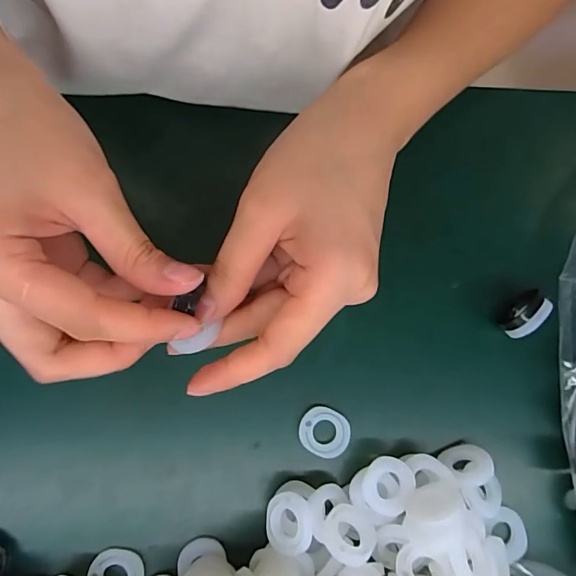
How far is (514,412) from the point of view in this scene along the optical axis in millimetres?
256

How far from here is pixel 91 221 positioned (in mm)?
158

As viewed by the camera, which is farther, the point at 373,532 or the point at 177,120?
the point at 177,120

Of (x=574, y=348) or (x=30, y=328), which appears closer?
(x=30, y=328)

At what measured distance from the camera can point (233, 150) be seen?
27.2 cm

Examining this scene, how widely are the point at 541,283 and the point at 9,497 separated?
0.311 meters

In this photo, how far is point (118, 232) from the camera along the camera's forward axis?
0.162m

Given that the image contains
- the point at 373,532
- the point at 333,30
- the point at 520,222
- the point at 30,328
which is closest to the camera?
the point at 30,328

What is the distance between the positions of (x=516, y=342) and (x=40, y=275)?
240 millimetres

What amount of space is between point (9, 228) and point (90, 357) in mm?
55

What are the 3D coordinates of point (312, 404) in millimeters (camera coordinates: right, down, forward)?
(13, 64, 245)

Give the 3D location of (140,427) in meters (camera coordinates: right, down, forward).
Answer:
(-0.080, 0.075, 0.238)

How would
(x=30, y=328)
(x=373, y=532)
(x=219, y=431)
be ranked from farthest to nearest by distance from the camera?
1. (x=219, y=431)
2. (x=373, y=532)
3. (x=30, y=328)

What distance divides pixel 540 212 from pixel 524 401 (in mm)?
115

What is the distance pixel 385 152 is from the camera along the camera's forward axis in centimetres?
18.7

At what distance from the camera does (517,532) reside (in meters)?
0.240

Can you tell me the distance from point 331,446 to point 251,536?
62 millimetres

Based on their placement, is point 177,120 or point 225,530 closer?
point 225,530

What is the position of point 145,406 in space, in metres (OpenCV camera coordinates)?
(-0.078, 0.065, 0.241)

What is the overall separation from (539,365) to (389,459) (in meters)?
0.100

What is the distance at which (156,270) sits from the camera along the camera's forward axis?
166mm

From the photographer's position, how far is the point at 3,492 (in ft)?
0.742

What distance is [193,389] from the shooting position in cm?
17.8
